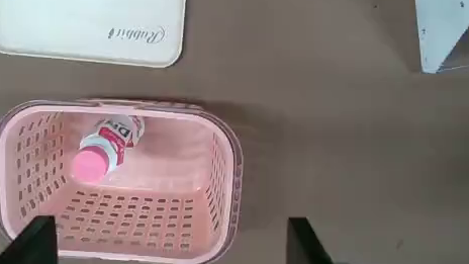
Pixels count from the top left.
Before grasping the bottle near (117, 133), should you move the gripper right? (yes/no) No.
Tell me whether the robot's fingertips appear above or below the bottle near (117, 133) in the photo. Below.
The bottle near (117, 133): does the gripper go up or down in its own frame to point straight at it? Down.
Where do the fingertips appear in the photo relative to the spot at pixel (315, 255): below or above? Above.
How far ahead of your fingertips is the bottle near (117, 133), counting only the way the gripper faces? Roughly 341 millimeters.
